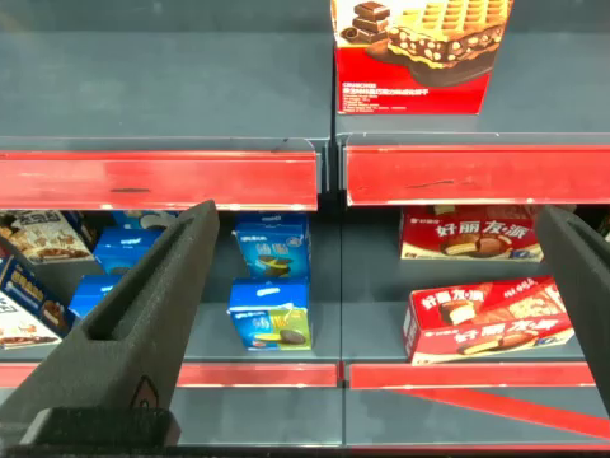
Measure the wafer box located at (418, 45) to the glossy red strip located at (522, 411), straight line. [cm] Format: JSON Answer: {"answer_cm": 85.0}
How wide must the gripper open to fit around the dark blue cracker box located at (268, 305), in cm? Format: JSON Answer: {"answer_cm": 9.0}
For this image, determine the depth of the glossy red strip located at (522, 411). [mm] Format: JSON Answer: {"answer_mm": 850}
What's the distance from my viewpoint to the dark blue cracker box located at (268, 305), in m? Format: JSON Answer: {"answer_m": 0.466}
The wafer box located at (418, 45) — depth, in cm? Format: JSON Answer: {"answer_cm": 22.8}
